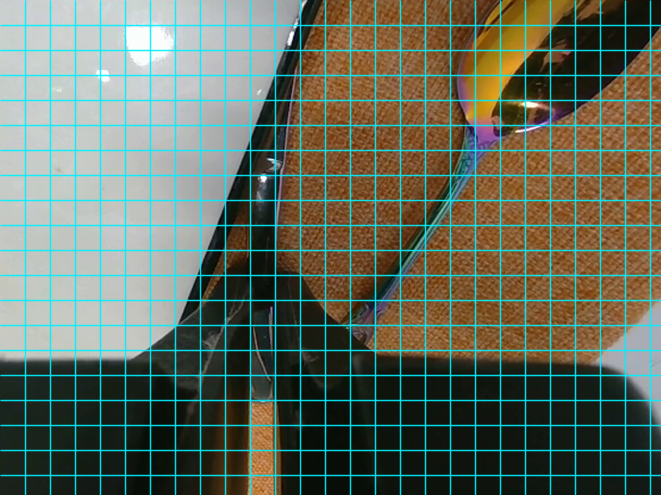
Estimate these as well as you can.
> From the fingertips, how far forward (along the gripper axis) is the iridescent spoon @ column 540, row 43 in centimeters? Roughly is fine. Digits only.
1
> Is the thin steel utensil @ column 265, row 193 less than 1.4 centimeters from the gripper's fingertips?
no
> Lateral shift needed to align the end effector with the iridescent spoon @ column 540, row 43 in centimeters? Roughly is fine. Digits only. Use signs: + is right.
6
